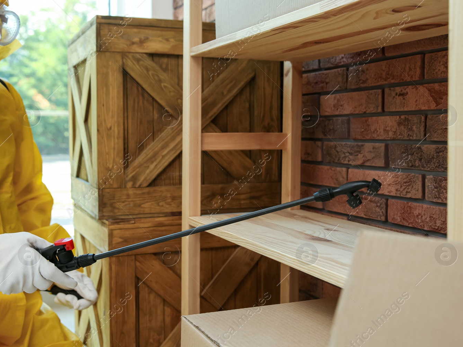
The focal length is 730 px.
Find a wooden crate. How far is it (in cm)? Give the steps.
Position in the image: (153, 121)
Endpoints: (70, 84), (278, 167)
Apparent span = √((278 − 70)² + (167 − 84)²) = 224 px
Physical span ≈ 61.8 cm
Distance from the camera = focal length × physical span ÷ apparent span = 730 × 61.8 ÷ 224 = 201.4 cm
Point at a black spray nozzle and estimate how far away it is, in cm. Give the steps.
Position in the image: (348, 191)
Endpoints: (314, 197), (380, 186)
Apparent span = √((380 − 314)² + (197 − 186)²) = 67 px
Physical span ≈ 13.8 cm
Distance from the camera = focal length × physical span ÷ apparent span = 730 × 13.8 ÷ 67 = 150.4 cm
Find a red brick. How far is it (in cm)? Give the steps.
Position in the image: (388, 127)
Endpoints: (349, 128), (424, 126)
Apparent span = √((424 − 349)² + (128 − 126)²) = 75 px
Physical span ≈ 17.6 cm
Distance from the camera = focal length × physical span ÷ apparent span = 730 × 17.6 ÷ 75 = 171.3 cm
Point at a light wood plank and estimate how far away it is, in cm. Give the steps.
Position in the image: (292, 162)
Endpoints: (288, 302), (293, 62)
Apparent span = √((293 − 288)² + (302 − 62)²) = 240 px
Physical span ≈ 63.2 cm
Distance from the camera = focal length × physical span ÷ apparent span = 730 × 63.2 ÷ 240 = 192.2 cm
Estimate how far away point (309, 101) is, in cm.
198.7
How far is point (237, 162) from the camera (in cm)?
206.0
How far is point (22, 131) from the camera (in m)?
1.95
